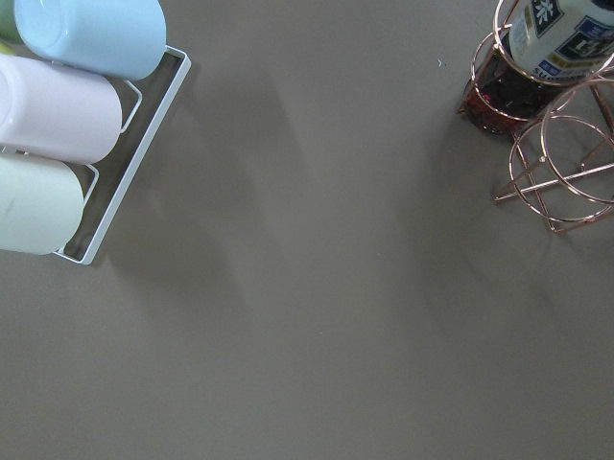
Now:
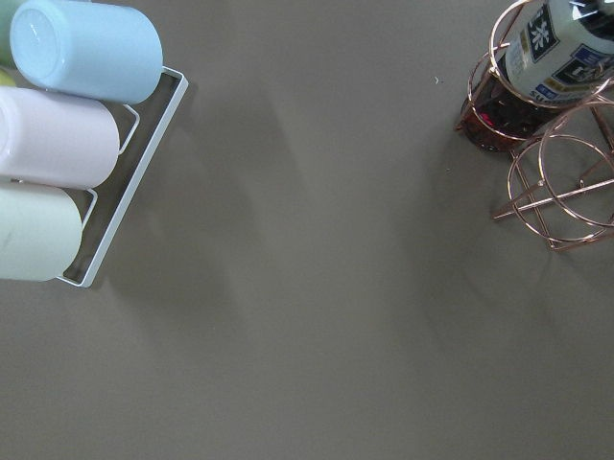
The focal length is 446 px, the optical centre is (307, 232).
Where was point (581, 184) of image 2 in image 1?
[582, 168]
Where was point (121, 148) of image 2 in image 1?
[123, 126]
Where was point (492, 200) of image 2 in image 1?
[493, 183]
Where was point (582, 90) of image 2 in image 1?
[586, 66]
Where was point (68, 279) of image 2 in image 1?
[68, 256]
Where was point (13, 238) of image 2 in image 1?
[15, 207]
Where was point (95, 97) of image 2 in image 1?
[98, 70]
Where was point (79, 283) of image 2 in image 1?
[79, 260]
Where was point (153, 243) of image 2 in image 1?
[153, 222]
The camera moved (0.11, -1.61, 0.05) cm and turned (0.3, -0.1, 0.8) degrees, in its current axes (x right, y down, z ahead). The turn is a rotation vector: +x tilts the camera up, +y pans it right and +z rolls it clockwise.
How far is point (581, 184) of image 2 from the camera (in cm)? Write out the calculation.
Same point in image 1: (582, 168)
Lens distortion: small
Without the rotation = (582, 168) rotated by (-0.3, 0.1, -0.8) degrees = (582, 166)
Shift in y = 166 − 184 = -18 px
Pixels from centre = 166 − 232 = -66 px
Depth = (focal length × move down − pixels from centre × move ahead) ÷ shift = (446 × (-1.61) − (-66) × 0.05) ÷ (-18) = (-718.06 − (-3.3)) ÷ (-18) = -714.76 ÷ (-18) = 39.7 cm
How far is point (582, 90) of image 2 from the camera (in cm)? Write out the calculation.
Same point in image 1: (586, 66)
Lens distortion: small
Without the rotation = (586, 66) rotated by (-0.3, 0.1, -0.8) degrees = (584, 65)
Shift in y = 65 − 90 = -25 px
Pixels from centre = 65 − 232 = -167 px
Depth = (focal length × move down − pixels from centre × move ahead) ÷ shift = (446 × (-1.61) − (-167) × 0.05) ÷ (-25) = (-718.06 − (-8.35)) ÷ (-25) = -709.71 ÷ (-25) = 28.4 cm
